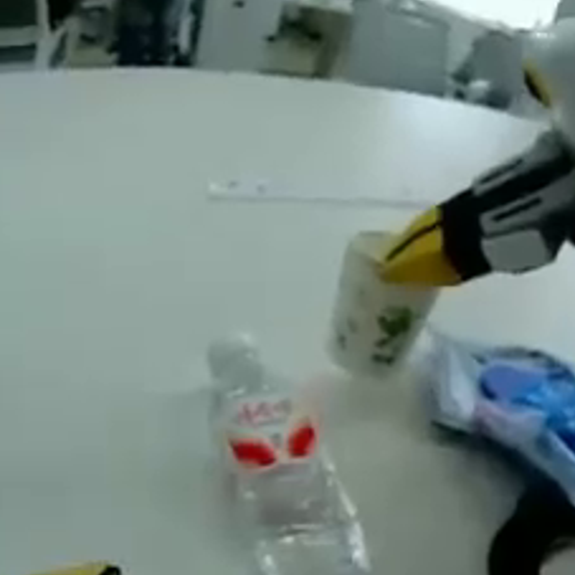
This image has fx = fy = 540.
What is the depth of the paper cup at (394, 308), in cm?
33.2
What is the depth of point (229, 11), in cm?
268.0
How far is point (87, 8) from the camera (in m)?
2.493
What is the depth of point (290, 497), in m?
0.255
